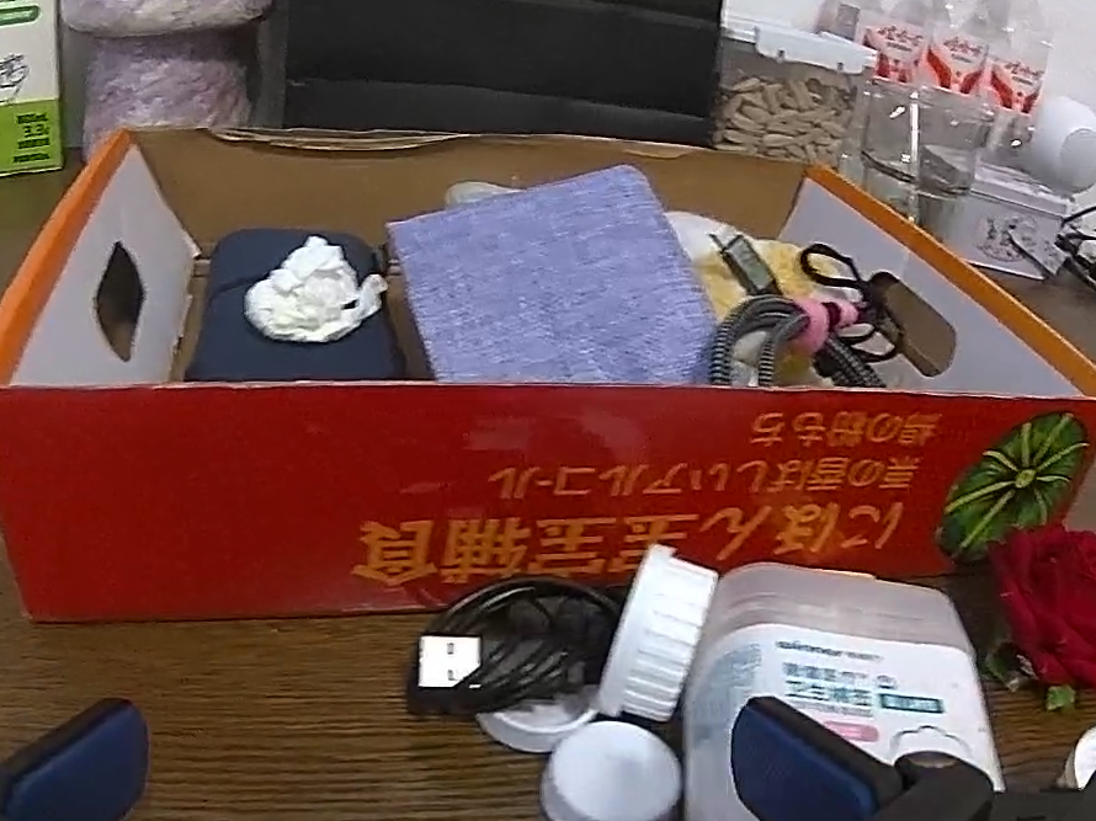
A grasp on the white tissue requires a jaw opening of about 3.5 centimetres.
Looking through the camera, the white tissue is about 28.5 centimetres away.
